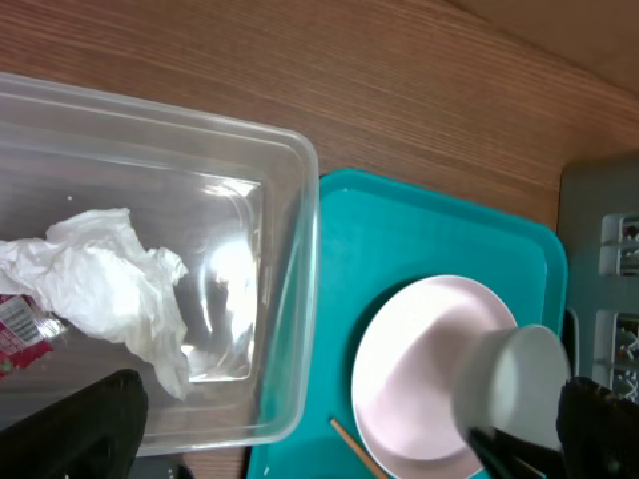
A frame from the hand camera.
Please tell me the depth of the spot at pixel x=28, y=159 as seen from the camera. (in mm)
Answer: 314 mm, roughly.
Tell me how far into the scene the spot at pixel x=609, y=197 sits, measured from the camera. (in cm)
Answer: 42 cm or so.
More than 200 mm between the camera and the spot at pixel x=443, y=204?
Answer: yes
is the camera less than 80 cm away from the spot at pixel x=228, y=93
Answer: yes
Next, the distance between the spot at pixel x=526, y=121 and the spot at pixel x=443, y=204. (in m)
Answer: Roughly 0.16 m in a straight line.
